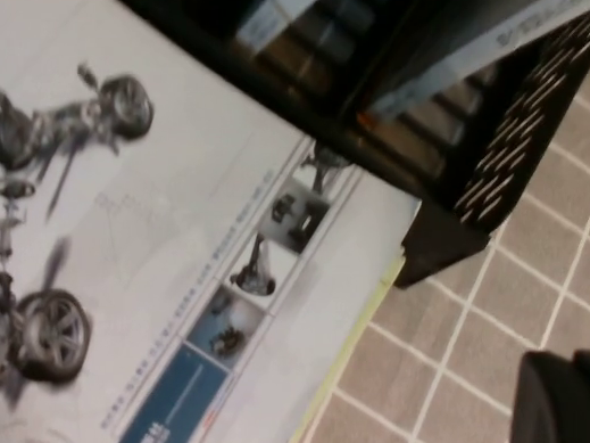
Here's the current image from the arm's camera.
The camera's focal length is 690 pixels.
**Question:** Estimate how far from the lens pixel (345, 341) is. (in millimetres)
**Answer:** Maybe 268 mm.

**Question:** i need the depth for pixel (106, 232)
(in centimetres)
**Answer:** Approximately 26.3 cm.

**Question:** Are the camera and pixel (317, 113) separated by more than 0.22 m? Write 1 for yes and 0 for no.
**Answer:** 1

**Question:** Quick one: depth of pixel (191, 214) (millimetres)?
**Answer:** Maybe 272 mm.

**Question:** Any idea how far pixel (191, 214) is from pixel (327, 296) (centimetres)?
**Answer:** Just about 6.3 cm.

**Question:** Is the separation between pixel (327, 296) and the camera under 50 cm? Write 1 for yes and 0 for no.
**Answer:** 1

